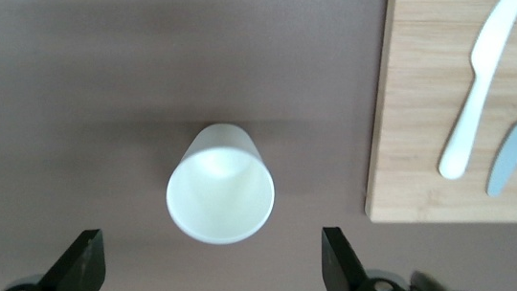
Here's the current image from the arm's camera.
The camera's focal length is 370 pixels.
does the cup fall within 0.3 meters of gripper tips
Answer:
Yep.
